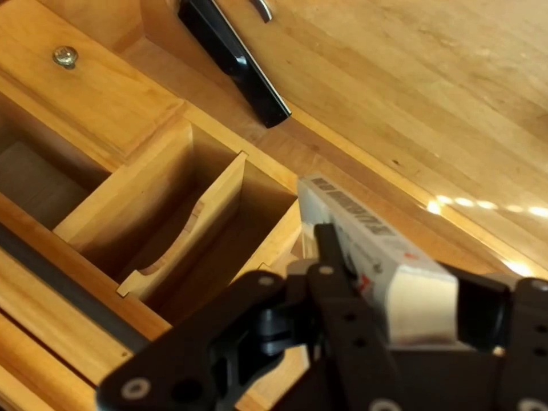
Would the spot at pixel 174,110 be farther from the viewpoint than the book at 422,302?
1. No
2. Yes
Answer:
2
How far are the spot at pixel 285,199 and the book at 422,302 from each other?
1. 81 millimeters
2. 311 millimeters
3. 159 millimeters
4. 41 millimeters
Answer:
2
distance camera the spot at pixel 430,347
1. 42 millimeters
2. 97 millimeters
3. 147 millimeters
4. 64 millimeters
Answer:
2
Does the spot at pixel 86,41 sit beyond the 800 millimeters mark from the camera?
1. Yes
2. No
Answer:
2
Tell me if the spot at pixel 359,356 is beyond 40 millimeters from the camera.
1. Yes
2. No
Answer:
1
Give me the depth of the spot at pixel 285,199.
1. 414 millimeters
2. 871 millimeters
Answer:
1
